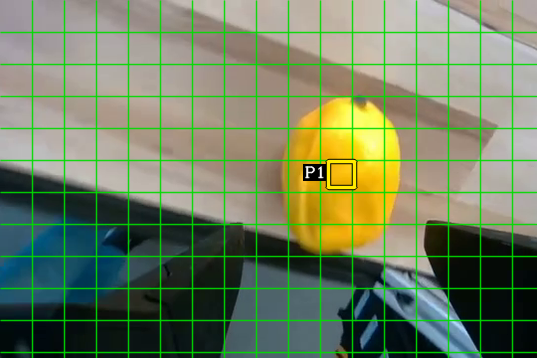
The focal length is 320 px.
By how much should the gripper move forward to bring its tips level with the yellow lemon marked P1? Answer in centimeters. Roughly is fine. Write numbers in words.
One centimetre
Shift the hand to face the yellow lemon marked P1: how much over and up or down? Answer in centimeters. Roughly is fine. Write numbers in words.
Zero centimetres right; two centimetres up
